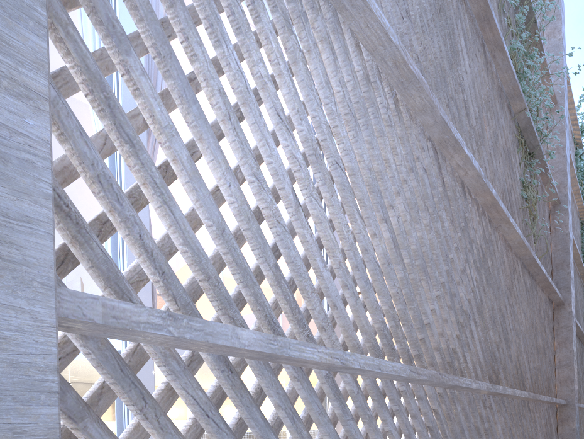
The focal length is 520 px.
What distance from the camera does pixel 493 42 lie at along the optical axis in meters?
2.77

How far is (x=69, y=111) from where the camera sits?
695 millimetres

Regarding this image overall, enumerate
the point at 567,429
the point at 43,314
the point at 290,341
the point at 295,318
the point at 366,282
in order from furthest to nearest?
1. the point at 567,429
2. the point at 366,282
3. the point at 295,318
4. the point at 290,341
5. the point at 43,314

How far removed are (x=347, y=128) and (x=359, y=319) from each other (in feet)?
1.50

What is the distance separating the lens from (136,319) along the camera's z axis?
571mm

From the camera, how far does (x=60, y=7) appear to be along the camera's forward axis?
73cm

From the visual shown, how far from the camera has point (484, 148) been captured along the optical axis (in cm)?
259

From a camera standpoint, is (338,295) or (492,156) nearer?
(338,295)

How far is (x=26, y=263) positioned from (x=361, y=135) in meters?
1.08

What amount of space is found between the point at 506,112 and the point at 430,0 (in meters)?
1.25

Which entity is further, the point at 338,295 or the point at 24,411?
the point at 338,295

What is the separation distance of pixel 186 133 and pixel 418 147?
14.3 ft

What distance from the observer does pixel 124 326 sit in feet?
1.82

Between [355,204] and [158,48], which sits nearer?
[158,48]

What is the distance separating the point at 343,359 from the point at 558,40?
4656 mm

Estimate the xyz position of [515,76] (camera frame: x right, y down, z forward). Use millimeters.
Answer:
(1100, -650, 2982)

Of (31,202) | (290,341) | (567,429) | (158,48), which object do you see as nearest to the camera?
(31,202)

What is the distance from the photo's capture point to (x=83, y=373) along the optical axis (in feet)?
12.3

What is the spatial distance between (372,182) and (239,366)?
699mm

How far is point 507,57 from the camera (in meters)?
2.85

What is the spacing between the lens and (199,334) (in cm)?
64

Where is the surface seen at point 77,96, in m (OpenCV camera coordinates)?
(-1.88, -0.98, 5.31)

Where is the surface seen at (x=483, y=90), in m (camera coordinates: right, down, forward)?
(0.87, -0.54, 2.74)
